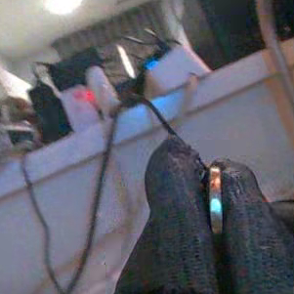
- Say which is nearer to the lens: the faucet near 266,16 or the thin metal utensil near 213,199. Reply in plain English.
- The thin metal utensil is in front.
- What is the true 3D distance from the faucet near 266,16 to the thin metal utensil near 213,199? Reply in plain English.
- Best guess: 45.3 centimeters.
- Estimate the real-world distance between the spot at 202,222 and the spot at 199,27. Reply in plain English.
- Straight line: 63.3 centimeters.
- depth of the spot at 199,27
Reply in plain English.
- Somewhere near 66.1 centimeters.
